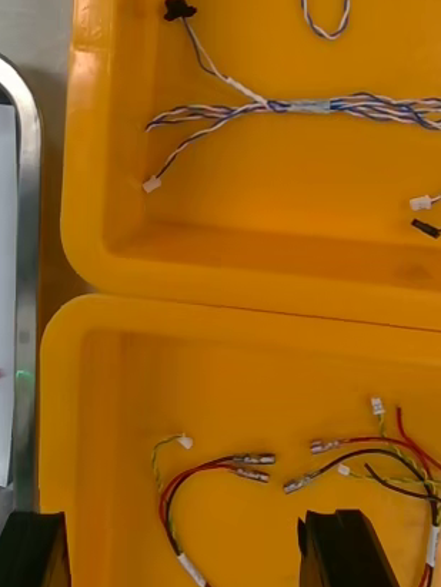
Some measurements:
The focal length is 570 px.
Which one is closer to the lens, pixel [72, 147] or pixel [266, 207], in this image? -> pixel [72, 147]
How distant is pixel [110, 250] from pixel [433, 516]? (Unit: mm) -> 226 millimetres
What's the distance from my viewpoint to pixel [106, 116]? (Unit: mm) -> 202 millimetres
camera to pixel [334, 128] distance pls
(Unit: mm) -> 260 millimetres
